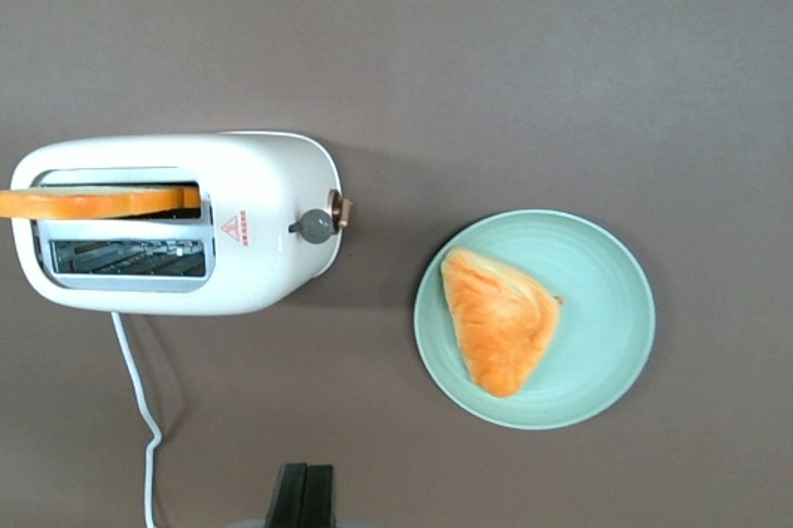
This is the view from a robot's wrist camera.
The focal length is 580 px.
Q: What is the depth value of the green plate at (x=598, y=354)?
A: Approximately 0.506 m.
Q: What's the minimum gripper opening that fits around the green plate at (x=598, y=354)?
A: Probably around 0.204 m.
